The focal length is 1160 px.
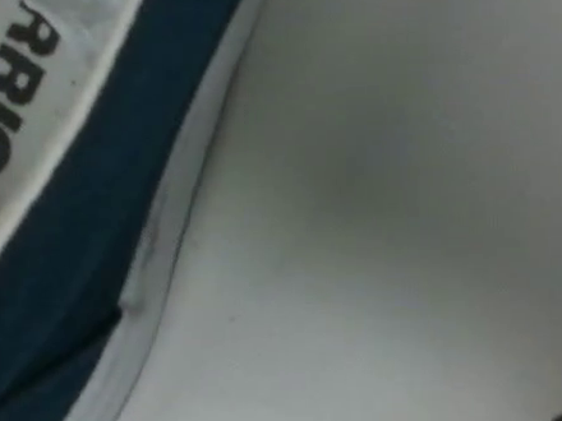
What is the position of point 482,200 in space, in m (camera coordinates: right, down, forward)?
(0.032, -0.002, 0.187)

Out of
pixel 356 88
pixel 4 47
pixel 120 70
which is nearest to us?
pixel 120 70

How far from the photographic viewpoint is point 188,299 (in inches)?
7.46

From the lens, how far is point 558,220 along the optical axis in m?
0.185

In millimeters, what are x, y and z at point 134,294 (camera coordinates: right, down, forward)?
(-22, 13, 172)

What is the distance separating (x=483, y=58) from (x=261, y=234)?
1.82 inches

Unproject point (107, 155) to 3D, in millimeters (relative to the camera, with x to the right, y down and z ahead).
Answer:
(-19, -6, 129)

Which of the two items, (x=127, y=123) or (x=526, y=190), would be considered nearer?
(x=127, y=123)

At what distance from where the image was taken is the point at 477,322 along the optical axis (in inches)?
7.25

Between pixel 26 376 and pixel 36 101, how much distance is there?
0.166 feet

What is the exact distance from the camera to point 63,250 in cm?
12.7

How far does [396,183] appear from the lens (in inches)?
7.43

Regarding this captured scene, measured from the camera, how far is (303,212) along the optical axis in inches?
7.46

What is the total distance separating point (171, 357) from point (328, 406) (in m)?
0.027

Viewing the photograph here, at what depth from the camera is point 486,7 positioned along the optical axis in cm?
19.1

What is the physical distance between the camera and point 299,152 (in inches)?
7.52

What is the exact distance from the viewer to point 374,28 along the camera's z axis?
0.193 metres

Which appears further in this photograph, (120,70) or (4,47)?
(4,47)

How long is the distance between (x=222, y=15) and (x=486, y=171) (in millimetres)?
69

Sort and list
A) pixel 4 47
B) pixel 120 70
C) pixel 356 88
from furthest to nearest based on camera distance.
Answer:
pixel 356 88, pixel 4 47, pixel 120 70

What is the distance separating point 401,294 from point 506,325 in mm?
17

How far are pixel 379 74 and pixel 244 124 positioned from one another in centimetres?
2.4

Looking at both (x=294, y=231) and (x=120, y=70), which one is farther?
(x=294, y=231)
